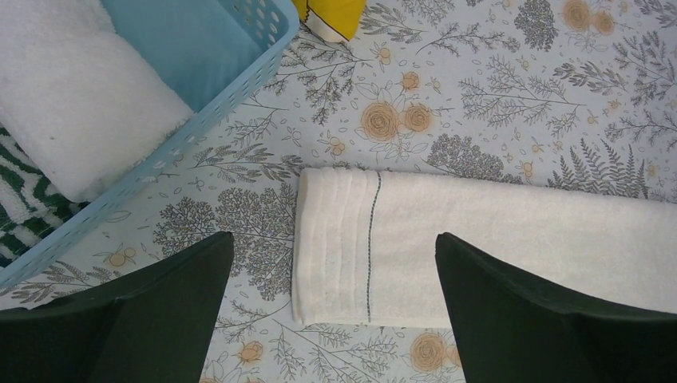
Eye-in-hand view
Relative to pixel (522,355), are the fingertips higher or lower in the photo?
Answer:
In the photo, the fingertips appear higher than pixel (522,355).
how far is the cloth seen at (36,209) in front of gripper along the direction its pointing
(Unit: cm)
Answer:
5.6 cm along the approach axis.
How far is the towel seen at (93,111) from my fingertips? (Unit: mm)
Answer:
About 170 mm from the towel seen at (93,111).
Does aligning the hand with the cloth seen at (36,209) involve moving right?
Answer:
No.
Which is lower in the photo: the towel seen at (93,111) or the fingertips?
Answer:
In the photo, the fingertips appear lower than the towel seen at (93,111).
